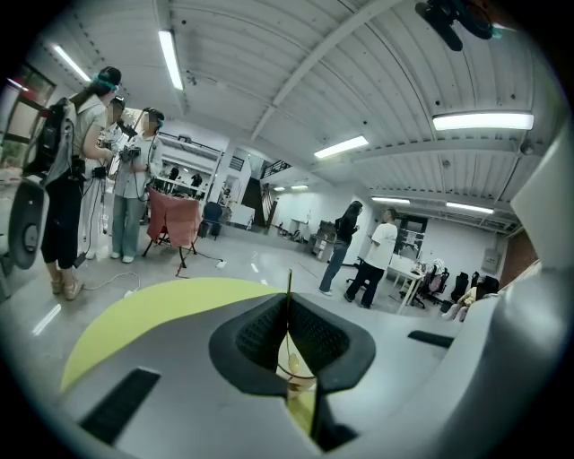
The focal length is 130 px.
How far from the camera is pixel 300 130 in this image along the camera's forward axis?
8.584 feet

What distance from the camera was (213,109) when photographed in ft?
7.657

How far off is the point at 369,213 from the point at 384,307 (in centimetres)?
340.5

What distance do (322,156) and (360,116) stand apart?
3.621 ft

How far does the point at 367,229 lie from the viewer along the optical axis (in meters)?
4.579

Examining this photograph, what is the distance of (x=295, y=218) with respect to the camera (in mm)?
5832

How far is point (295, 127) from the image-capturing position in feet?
8.442

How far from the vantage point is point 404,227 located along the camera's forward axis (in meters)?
4.410

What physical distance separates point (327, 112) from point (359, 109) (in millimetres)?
542

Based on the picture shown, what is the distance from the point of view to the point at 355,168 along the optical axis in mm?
3378

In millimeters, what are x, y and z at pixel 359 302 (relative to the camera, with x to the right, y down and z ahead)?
(1294, 1318, 2061)

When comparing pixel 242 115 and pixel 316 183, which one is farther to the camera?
pixel 316 183

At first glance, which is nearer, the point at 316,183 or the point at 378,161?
the point at 378,161

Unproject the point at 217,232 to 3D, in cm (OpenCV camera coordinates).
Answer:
(-175.1, 10.9, 325.1)

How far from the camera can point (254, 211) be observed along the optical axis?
12.552 feet

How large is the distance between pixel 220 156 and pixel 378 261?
11.588 feet

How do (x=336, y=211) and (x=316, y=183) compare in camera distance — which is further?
(x=316, y=183)
